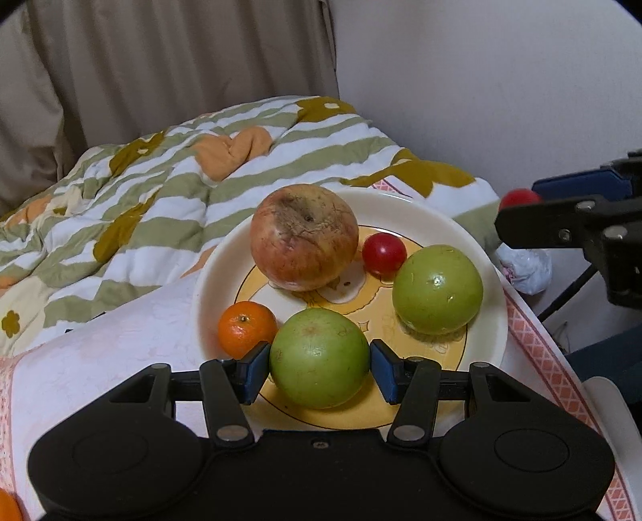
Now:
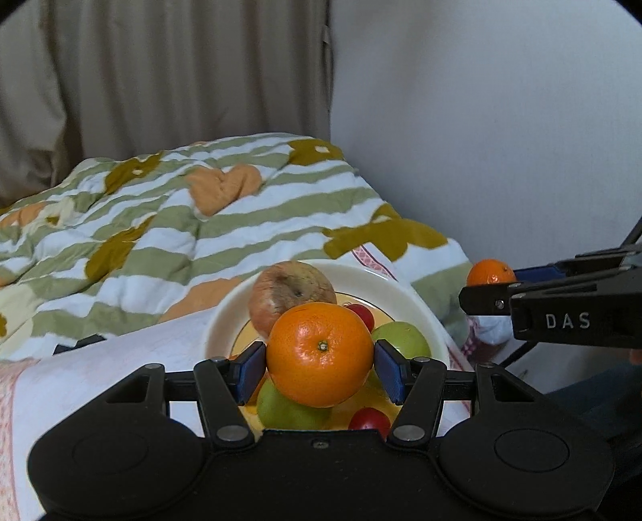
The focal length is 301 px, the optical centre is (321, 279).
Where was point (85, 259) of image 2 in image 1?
[93, 242]
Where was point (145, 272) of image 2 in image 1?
[153, 242]
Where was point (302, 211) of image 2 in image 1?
[317, 165]
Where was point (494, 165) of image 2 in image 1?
[514, 102]
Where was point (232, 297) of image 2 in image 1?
[233, 236]
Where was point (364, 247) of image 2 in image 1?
[386, 180]
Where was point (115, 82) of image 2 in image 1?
[110, 69]
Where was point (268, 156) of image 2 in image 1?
[276, 117]
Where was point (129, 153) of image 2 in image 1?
[134, 135]
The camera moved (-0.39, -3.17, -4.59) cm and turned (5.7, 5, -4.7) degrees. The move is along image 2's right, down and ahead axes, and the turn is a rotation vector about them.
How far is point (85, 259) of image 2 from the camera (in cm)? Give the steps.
Same point in image 1: (93, 242)
Lens distortion: too large to triangulate
Depth ≈ 54.9 cm
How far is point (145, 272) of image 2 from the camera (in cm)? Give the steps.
Same point in image 1: (153, 242)
Lens distortion: too large to triangulate
Depth ≈ 49.6 cm
